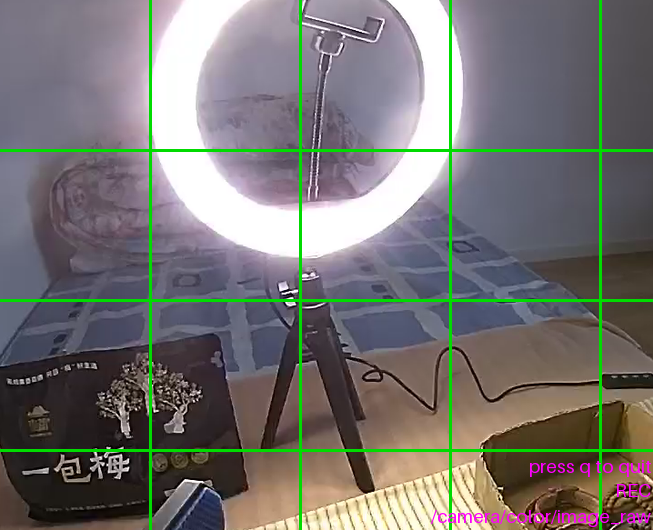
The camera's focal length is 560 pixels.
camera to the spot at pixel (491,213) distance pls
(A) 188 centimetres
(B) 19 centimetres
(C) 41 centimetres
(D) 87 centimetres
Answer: A
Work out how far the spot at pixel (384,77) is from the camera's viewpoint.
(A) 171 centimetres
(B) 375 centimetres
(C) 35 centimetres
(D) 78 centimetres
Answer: A
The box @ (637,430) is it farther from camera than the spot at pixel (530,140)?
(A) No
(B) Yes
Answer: A
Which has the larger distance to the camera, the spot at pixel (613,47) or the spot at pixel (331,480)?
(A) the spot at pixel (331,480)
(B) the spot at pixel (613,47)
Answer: B
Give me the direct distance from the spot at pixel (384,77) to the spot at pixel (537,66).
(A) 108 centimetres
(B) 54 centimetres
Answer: B
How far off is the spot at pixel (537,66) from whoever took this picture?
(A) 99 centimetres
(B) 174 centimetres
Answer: B
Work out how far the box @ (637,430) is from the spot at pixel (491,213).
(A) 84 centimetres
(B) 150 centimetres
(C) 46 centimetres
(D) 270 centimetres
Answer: B
